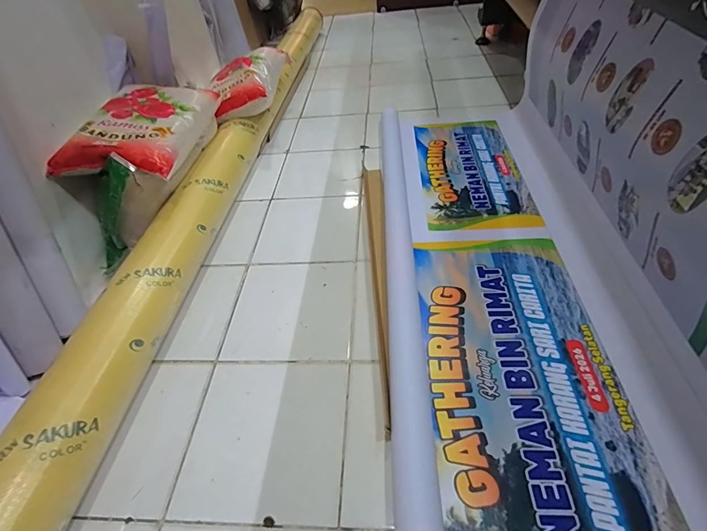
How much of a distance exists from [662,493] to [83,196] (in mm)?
1413

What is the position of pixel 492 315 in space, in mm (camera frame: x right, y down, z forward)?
(321, 115, 867)

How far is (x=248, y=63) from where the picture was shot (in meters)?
1.418

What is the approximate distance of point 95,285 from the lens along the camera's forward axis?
1.102 meters

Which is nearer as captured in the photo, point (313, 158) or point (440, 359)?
point (440, 359)

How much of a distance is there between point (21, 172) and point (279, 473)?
2.857 ft

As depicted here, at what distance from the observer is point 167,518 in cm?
64.6

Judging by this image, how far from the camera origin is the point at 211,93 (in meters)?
1.257

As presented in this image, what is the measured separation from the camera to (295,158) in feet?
4.794

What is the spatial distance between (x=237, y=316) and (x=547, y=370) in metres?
0.707

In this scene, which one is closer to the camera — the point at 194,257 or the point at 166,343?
the point at 166,343

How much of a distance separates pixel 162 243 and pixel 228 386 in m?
0.412

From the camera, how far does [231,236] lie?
3.792 feet

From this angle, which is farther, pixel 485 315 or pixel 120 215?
pixel 120 215

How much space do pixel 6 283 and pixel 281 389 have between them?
0.605 m

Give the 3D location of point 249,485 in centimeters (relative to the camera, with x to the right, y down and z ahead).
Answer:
(-18.5, 39.1, 66.7)

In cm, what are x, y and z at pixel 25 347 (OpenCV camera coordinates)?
(-71.9, 18.0, 82.8)

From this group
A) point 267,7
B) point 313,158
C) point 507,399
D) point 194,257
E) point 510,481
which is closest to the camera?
point 510,481

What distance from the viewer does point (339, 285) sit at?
0.974m

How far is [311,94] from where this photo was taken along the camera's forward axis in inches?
75.35

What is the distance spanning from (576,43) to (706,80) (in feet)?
1.645

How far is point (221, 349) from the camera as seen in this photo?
34.24 inches

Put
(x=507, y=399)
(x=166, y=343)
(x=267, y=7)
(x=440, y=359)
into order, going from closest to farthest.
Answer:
(x=507, y=399) → (x=440, y=359) → (x=166, y=343) → (x=267, y=7)
